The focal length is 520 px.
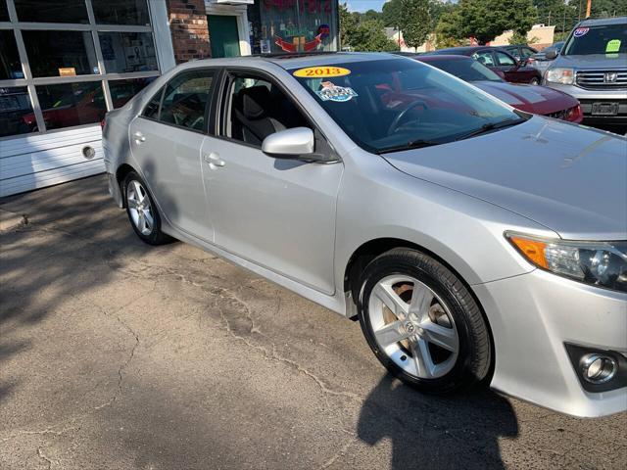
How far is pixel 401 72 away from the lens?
3.56m

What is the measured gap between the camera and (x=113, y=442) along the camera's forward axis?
247 cm

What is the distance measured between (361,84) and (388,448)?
2.12 meters

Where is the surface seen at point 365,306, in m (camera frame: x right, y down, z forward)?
(0.28, 0.38, 2.71)

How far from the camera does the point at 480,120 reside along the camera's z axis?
3211 millimetres

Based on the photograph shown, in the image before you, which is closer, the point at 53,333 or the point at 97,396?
the point at 97,396

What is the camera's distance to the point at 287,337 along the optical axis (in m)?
3.22

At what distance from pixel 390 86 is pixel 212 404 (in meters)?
2.25

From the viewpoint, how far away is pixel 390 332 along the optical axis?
266 cm

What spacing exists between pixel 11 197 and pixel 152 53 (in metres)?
3.38

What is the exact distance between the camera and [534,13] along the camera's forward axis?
1683 inches

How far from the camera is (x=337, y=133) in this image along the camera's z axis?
2771 mm

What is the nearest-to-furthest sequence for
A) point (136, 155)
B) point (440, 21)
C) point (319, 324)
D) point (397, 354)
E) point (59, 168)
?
1. point (397, 354)
2. point (319, 324)
3. point (136, 155)
4. point (59, 168)
5. point (440, 21)

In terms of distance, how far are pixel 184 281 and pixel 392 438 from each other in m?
2.31

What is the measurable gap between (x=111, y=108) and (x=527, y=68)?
11.5 metres

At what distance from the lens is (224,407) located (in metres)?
2.64

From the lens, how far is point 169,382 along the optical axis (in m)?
2.88

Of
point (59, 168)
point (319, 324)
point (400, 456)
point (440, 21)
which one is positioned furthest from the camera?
point (440, 21)

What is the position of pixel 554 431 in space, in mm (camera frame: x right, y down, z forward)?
(1087, 888, 2332)

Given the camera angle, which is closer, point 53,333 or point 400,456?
point 400,456

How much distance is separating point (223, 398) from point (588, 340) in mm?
1756

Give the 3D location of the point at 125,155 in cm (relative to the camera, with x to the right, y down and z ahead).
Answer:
(-166, -71, 456)
